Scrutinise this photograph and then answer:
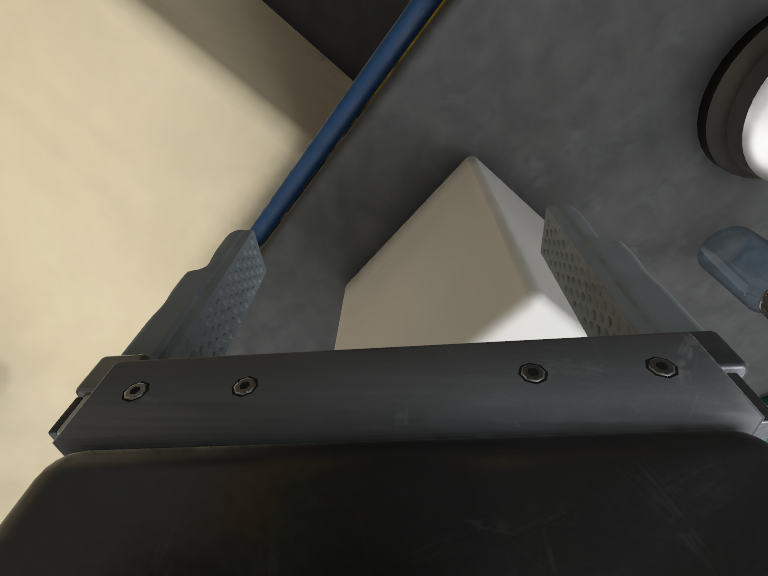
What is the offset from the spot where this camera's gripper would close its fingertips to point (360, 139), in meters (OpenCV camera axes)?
(-0.036, -0.174, 0.373)

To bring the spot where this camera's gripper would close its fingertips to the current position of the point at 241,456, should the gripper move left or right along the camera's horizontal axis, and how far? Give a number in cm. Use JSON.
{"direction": "left", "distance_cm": 2.7}

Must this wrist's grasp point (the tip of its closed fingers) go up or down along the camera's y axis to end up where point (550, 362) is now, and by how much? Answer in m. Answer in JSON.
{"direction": "down", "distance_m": 0.032}

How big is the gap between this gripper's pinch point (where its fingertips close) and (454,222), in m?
0.304

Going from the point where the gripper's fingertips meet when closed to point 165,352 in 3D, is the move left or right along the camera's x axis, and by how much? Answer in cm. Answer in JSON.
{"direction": "left", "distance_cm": 6.1}

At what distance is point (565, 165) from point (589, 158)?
3.0cm

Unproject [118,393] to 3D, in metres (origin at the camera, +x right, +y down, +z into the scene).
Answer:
(-0.049, 0.019, 0.076)

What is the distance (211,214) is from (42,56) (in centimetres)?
30.0

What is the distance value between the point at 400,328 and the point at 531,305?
0.158 m

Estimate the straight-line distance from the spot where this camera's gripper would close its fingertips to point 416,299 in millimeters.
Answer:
263

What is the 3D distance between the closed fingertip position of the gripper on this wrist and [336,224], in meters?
0.456

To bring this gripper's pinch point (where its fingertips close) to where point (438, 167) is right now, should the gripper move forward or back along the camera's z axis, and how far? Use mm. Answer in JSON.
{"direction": "forward", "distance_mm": 391}

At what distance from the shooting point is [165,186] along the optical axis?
68.5 cm

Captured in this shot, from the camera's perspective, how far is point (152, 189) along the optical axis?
0.689m

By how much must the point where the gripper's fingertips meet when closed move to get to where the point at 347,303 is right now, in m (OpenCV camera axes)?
(-0.058, 0.041, 0.436)

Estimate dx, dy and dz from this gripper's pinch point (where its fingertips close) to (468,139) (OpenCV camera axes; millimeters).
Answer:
(103, -173, 369)

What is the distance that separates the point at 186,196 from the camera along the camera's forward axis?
2.279 ft

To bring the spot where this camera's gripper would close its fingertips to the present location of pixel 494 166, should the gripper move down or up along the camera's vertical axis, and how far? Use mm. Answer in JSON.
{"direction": "up", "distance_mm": 143}

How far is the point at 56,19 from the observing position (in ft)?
1.818

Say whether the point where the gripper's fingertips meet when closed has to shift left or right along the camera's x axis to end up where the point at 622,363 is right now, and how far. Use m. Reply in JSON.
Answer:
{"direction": "right", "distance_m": 0.035}
